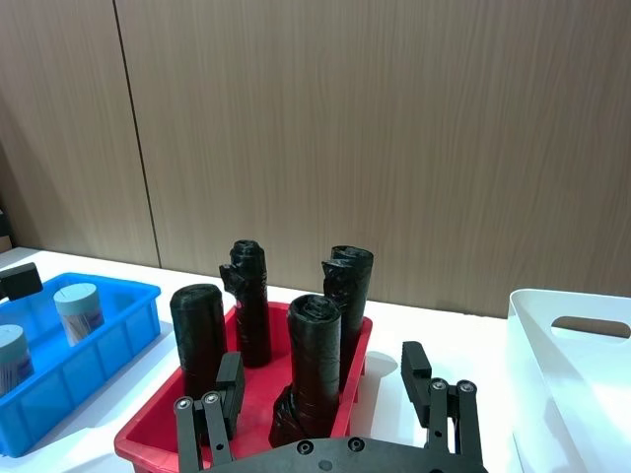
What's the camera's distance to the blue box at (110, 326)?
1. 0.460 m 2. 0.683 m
1

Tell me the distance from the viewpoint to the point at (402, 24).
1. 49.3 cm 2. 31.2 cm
1

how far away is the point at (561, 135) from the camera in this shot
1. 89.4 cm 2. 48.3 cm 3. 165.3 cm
2

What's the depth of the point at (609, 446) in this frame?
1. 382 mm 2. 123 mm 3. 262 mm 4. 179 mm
1

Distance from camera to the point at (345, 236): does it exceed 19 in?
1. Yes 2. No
1

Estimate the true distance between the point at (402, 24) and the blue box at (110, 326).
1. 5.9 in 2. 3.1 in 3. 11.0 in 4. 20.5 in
4

